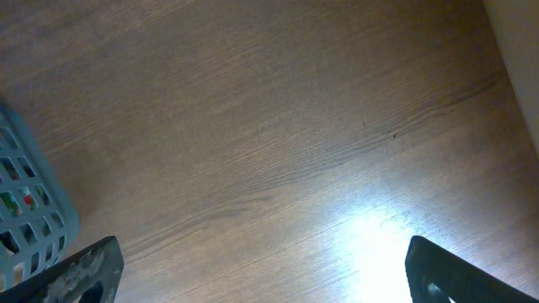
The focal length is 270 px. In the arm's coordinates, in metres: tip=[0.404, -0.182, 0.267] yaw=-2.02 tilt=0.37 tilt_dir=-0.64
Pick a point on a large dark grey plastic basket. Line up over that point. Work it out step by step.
Large dark grey plastic basket: at (38, 231)
Where the gripper would land: (253, 164)
Offset right in the image: about -0.221 m
Offset up in the image: about -0.060 m
Image right, in the arm's axes = (cos(yaw), sin(yaw)) = (cos(-2.02), sin(-2.02)) = (-0.434, -0.901)
Image up, in the arm's axes = (-sin(yaw), cos(yaw)) = (0.901, -0.434)
Move = offset right * image right + offset up * image up = -0.221 * (-0.434, -0.901) + (-0.060) * (0.901, -0.434) = (0.042, 0.225) m
Goal = tip + move = (0.404, -0.182) + (0.042, 0.225) = (0.446, 0.043) m
Length of the move = sqrt(0.042^2 + 0.225^2) = 0.229 m
Lined up before the move (within 0.02 m)? 0.229 >= 0.02, so no
